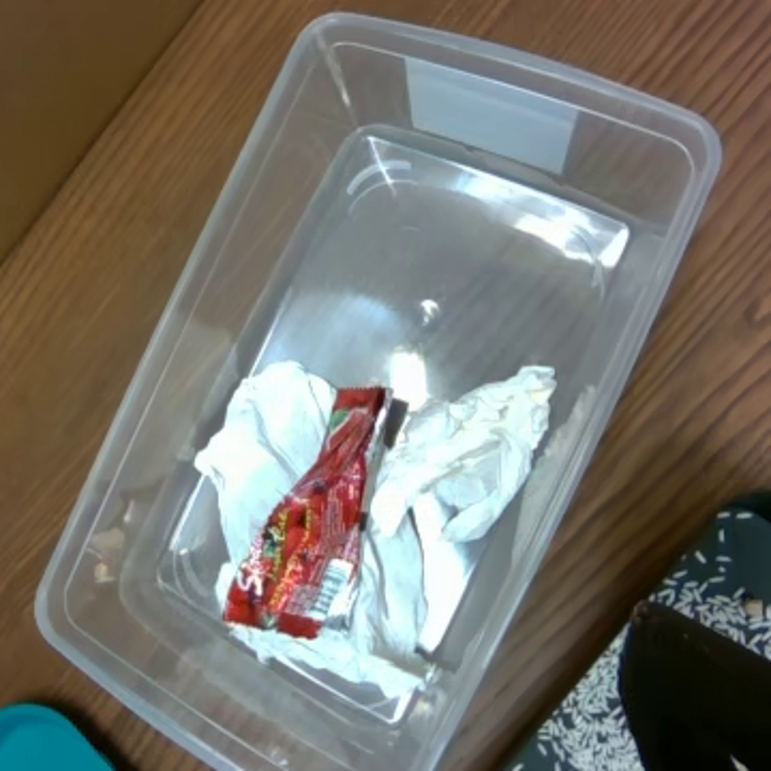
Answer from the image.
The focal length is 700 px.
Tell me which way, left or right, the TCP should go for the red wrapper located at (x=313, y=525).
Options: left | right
right
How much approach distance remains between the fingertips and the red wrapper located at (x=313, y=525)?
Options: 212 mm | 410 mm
212 mm
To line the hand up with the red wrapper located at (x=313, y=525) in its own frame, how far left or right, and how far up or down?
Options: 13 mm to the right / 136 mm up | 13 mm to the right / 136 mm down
13 mm to the right / 136 mm down
